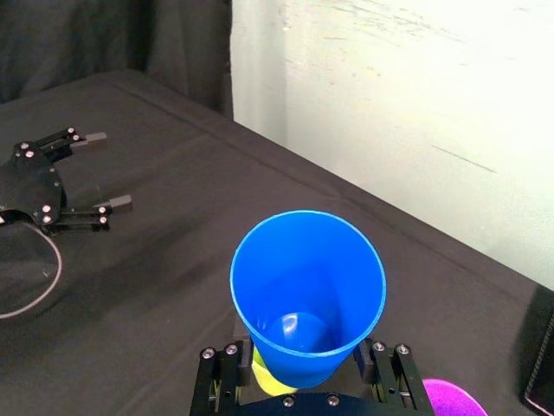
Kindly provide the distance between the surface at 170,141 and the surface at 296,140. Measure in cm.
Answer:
Roughly 43.1 cm.
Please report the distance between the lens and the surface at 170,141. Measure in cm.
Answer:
Roughly 55.9 cm.
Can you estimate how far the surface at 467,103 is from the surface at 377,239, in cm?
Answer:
Roughly 33.5 cm.
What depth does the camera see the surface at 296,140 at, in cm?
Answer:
Roughly 91.8 cm.
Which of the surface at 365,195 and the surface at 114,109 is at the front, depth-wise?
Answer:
The surface at 365,195.
